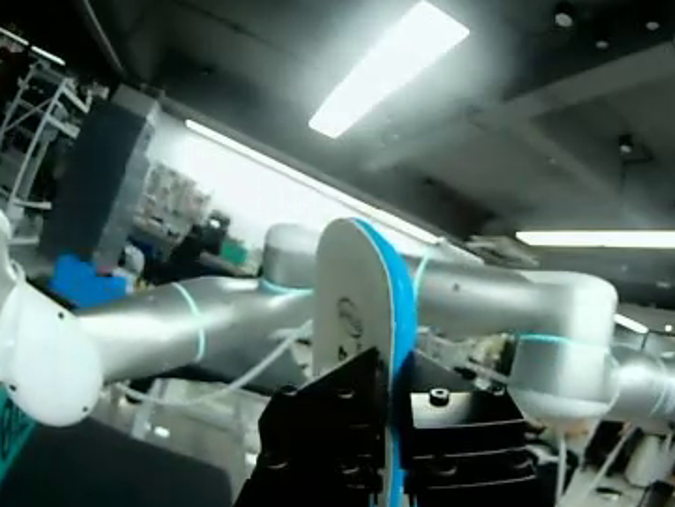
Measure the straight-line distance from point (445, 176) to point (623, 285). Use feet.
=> roughly 9.8ft
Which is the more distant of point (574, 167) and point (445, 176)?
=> point (445, 176)
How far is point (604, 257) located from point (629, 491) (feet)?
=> roughly 9.7ft
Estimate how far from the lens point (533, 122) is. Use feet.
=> roughly 9.0ft
